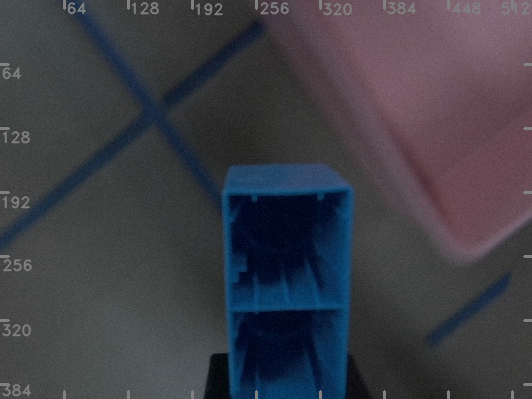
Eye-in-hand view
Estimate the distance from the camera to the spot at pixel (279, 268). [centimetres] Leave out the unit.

14.4

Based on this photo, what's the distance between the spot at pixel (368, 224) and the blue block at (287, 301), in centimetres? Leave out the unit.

20.3

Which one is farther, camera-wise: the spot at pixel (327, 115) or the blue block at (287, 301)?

spot at pixel (327, 115)

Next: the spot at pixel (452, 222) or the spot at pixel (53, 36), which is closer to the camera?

spot at pixel (452, 222)

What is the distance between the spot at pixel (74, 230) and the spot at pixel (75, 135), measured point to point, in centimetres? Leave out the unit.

6.3

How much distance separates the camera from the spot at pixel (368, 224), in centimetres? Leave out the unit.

31.7

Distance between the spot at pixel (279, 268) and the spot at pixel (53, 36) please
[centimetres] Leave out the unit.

24.0

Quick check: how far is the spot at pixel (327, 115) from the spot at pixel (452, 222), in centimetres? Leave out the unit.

10.6

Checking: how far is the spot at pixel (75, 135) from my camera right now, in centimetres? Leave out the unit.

30.0

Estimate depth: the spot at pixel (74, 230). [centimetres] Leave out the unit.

30.6

